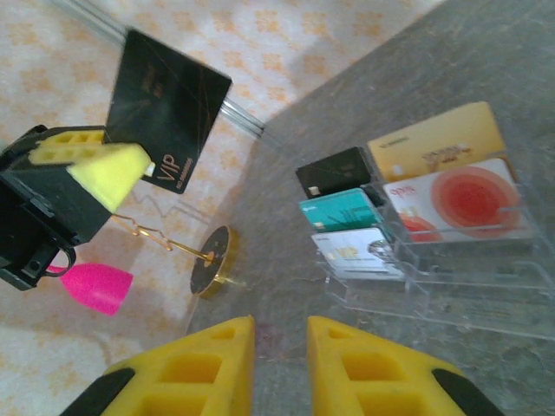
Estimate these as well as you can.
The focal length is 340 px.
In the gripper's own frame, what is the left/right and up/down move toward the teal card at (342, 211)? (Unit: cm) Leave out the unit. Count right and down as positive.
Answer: [5.6, 6.7]
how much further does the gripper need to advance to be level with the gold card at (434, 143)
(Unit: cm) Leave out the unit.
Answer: 15.7
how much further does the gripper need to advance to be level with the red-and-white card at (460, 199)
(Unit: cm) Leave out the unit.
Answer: 13.4
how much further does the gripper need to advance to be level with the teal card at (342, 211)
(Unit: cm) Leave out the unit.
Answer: 20.6
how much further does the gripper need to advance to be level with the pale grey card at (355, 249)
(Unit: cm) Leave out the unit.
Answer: 19.3
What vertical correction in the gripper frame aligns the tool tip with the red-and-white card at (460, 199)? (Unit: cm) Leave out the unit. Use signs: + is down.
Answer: 2.2
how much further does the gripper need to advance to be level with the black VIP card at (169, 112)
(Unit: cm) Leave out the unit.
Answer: 11.6
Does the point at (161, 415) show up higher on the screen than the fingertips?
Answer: no
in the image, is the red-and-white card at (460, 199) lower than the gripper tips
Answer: no
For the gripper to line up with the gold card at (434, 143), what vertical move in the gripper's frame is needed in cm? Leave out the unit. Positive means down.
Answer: -1.0
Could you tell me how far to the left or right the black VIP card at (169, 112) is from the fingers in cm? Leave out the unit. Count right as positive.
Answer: -6.0
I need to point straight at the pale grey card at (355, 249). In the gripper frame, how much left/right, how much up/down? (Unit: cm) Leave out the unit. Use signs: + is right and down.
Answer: [6.8, 9.9]
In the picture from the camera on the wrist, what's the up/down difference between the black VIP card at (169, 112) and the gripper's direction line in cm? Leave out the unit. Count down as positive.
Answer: -3.8
